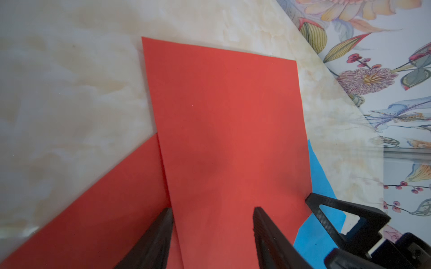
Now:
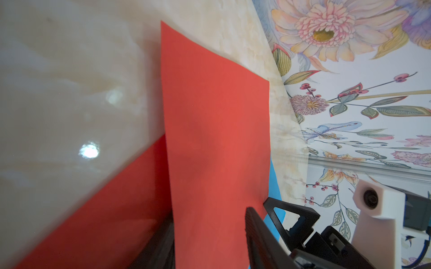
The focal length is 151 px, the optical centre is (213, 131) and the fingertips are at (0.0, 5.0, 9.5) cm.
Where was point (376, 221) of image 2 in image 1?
out of view
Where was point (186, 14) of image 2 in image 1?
[183, 15]
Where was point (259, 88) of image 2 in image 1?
[282, 72]
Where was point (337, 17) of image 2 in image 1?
out of view
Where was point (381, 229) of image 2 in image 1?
out of view
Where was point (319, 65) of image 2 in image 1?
[367, 26]
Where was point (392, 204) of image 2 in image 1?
out of view
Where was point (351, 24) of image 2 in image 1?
out of view
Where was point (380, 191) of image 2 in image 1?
out of view
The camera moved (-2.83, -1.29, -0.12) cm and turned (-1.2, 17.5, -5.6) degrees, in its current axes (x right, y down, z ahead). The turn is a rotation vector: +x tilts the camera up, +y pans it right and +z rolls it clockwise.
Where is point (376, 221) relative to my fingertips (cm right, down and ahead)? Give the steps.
Same point in image 1: out of view, so can't triangulate
Estimated depth ≈ 15.1 cm
Right of the camera ≈ 16.3 cm
Down from the camera ≈ 8.5 cm
Offset = (right, down, depth) - fingertips = (16.3, 8.5, 15.1) - (0.0, 5.0, 9.5) = (16.3, 3.5, 5.6) cm
Would closing now pinch that exact spot? no
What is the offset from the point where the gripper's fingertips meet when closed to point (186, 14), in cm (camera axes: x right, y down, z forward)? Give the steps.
Same point in image 1: (183, 15)
Lens distortion: small
Without the rotation = (183, 15) rotated by (1.2, -17.5, 5.6) degrees = (143, -8)
Parallax in x = 143 - 186 = -43 px
Pixels from centre = 143 - 213 = -70 px
Depth = (focal length · move right - pixels from centre · move ahead) / parallax = (151 · (-2.83) - (-70) · (-0.12)) / (-43) = (-427.33 - 8.4) / (-43) = -435.73 / (-43) = 10.1 cm
Right of the camera ≈ -1.9 cm
Down from the camera ≈ -7.3 cm
Offset = (right, down, depth) - fingertips = (-1.9, -7.3, 10.1) - (0.0, 5.0, 9.5) = (-1.9, -12.3, 0.6) cm
Would closing now pinch that exact spot? no
